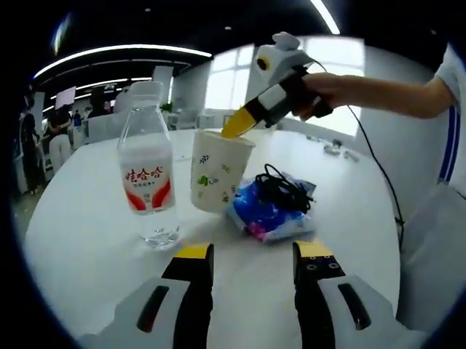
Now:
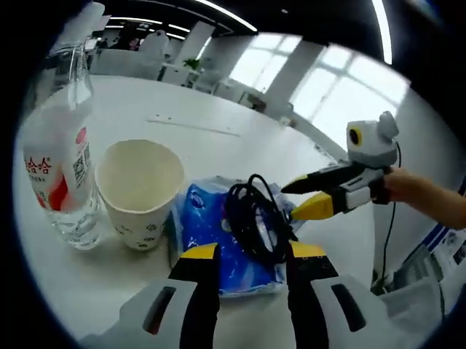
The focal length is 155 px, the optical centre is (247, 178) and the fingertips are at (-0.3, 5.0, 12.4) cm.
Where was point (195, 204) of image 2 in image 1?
[237, 196]
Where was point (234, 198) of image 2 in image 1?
[259, 182]
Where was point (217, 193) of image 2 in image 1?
[247, 185]
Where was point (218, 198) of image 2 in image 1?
[249, 187]
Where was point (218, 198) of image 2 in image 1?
[249, 186]
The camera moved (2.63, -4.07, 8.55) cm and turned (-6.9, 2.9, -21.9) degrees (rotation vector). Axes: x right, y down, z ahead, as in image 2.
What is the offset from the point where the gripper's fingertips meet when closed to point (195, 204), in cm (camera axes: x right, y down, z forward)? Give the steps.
Match in image 1: (237, 196)
Lens distortion: small
Without the rotation = (237, 196) rotated by (6.9, -2.9, 21.9) degrees = (227, 171)
Disparity in y = 171 - 204 = -33 px
Pixels from centre = 171 - 178 = -7 px
Depth = (focal length * move down - pixels from centre * move ahead) / disparity = (155 * (-4.07) - (-7) * 8.55) / (-33) = (-630.85 - (-59.85)) / (-33) = -571 / (-33) = 17.3 cm
Right of the camera ≈ -6.1 cm
Down from the camera ≈ 3.0 cm
Offset = (right, down, depth) - fingertips = (-6.1, 3.0, 17.3) - (-0.3, 5.0, 12.4) = (-5.8, -2.0, 4.9) cm
Between the fingers? no
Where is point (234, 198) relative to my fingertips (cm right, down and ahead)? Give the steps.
Match in image 1: (259, 182)
Lens distortion: small
Without the rotation = (259, 182) rotated by (6.9, -2.9, 21.9) degrees = (253, 166)
Disparity in y = 166 - 198 = -32 px
Pixels from centre = 166 - 178 = -12 px
Depth = (focal length * move down - pixels from centre * move ahead) / disparity = (155 * (-4.07) - (-12) * 8.55) / (-32) = (-630.85 - (-102.6)) / (-32) = -528.25 / (-32) = 16.5 cm
Right of the camera = (x - centre x) * depth / focal length = (234 - 247) * 16.5 / 155 = -1.4 cm
Down from the camera = (y - centre y) * depth / focal length = (198 - 178) * 16.5 / 155 = 2.1 cm
Offset = (right, down, depth) - fingertips = (-1.4, 2.1, 16.5) - (-0.3, 5.0, 12.4) = (-1.1, -2.9, 4.1) cm
Between the fingers? no
